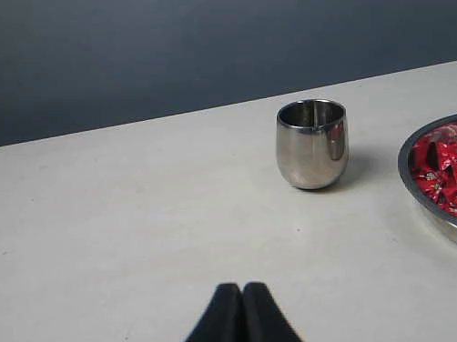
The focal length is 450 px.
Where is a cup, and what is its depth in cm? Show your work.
Position in the image: (311, 126)
Endpoints: (275, 147), (347, 142)
Apparent size = sqrt((347 - 275)**2 + (147 - 142)**2) = 72 px
Physical size ~ 7.4 cm
Distance = focal length * physical size / apparent size = 450 * 7.4 / 72 = 46.2 cm
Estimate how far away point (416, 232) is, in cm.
41.6
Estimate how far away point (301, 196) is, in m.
0.49
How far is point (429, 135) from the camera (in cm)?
46.6
